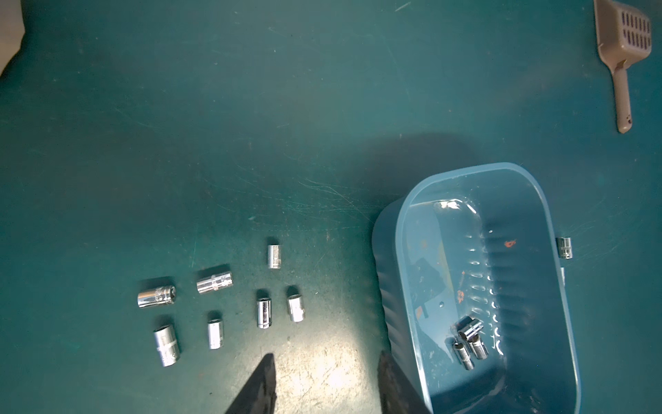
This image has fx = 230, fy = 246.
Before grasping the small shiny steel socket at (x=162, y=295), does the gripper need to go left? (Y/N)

Y

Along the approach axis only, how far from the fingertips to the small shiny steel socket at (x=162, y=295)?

6.7 cm

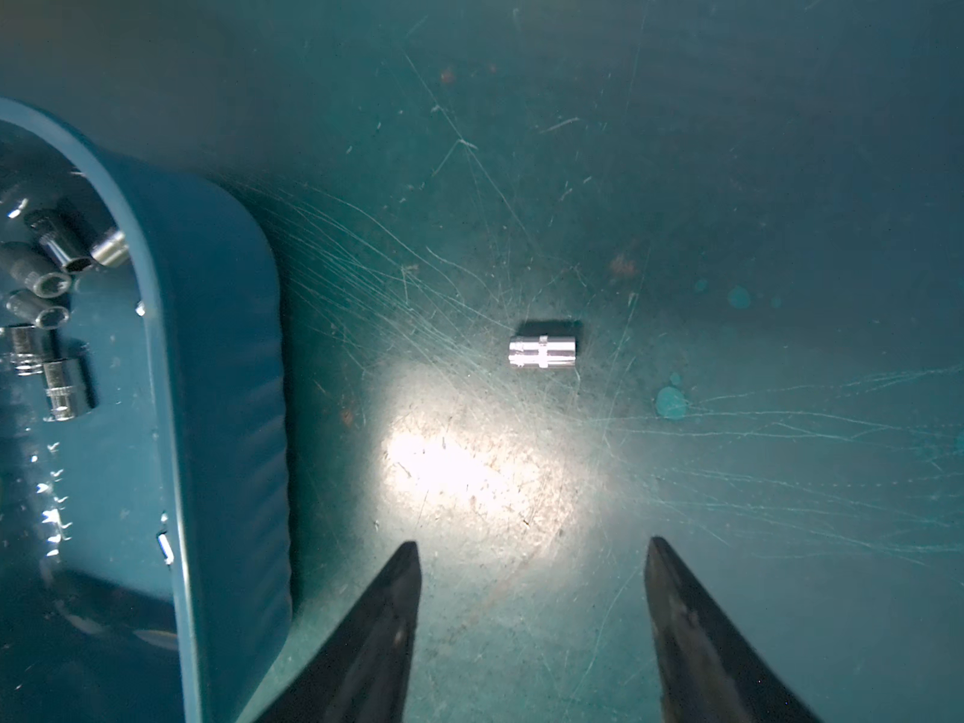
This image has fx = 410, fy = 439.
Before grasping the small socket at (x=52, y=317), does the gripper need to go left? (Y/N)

Y

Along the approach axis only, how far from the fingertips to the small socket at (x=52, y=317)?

10.9 cm

